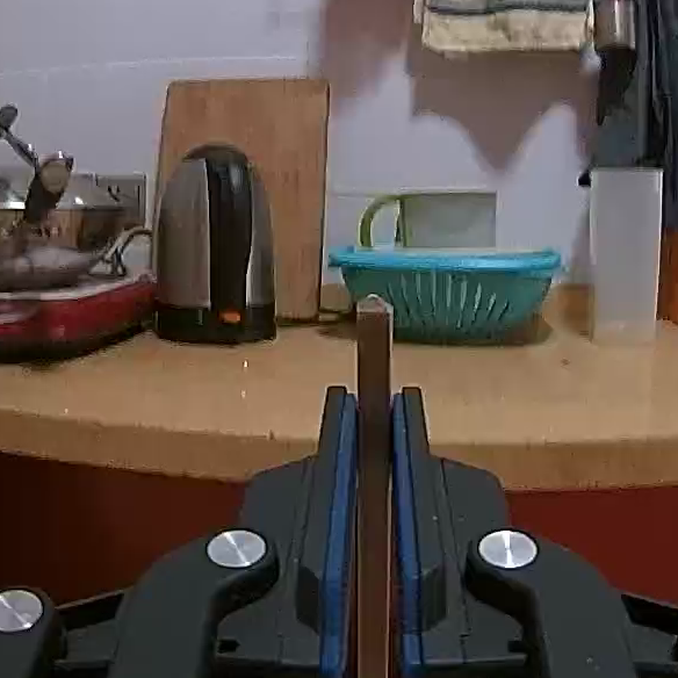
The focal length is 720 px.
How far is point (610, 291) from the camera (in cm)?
83.4
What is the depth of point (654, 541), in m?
0.50
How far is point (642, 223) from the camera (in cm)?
81.7
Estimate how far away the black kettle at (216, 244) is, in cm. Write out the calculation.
Physical size ~ 14.2 cm
Endpoints: (154, 244), (271, 244)
Apparent size = 271 - 154 = 117 px
Depth = focal length * physical size / apparent size = 720 * 14.2 / 117 = 87.4 cm
